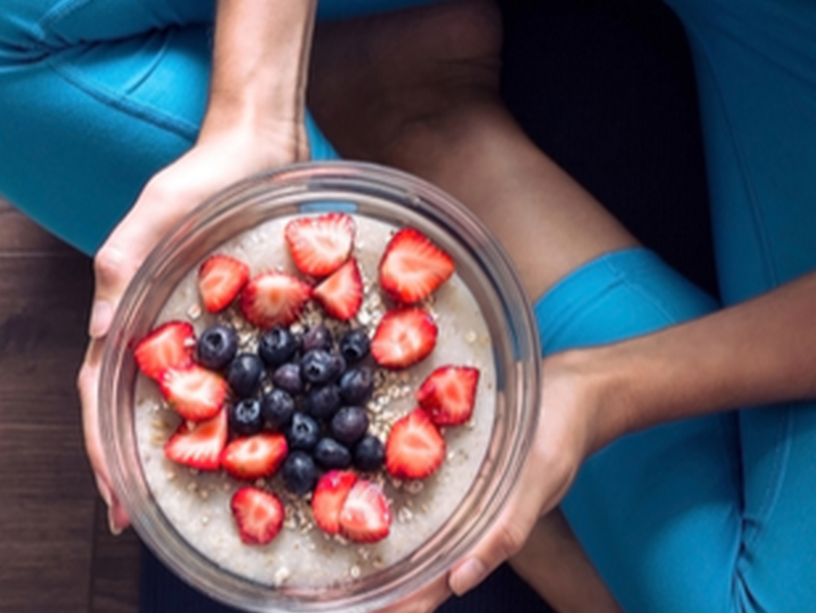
- Check whether the width of the glass bowl is under 3 inches.
= No
- i need the depth for the glass bowl
Give it in inches. Leave out the unit.
= 30.0
